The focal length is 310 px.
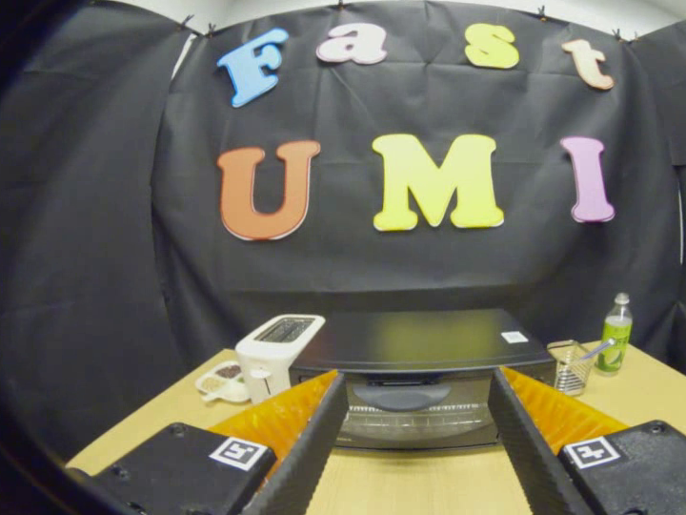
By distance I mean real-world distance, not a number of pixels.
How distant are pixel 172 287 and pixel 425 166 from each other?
929 mm

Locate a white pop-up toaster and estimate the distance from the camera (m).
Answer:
(276, 350), 0.472 m

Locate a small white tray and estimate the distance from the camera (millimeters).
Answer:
[223,381], 591 millimeters

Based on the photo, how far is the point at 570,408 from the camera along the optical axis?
80mm

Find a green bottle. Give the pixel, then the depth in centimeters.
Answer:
[615,336], 41.3 centimeters

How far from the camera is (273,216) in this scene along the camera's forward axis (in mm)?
909

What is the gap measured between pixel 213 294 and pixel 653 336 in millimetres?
1549

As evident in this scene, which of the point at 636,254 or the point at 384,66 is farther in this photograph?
the point at 384,66

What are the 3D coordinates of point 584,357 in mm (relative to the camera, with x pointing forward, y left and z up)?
(409, -420, -212)

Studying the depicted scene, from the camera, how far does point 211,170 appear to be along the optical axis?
0.975 meters

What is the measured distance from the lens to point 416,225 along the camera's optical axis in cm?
84.3

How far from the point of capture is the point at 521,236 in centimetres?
77.7

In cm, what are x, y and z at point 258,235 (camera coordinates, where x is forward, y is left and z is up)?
(90.9, 25.4, 7.5)

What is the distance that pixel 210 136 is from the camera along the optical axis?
98.9 centimetres

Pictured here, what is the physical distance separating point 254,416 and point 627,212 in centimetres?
118.6

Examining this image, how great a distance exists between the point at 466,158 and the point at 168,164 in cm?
103.8

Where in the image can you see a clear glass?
(571, 367)

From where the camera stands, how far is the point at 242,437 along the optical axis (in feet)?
0.287

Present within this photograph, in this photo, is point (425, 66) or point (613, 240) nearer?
point (613, 240)

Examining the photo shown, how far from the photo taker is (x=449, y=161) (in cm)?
85.5

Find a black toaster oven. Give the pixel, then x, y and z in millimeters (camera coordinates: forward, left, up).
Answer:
[420,374], at (310, -79, -146)

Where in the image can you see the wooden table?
[422, 507]

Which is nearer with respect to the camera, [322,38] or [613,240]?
[613,240]
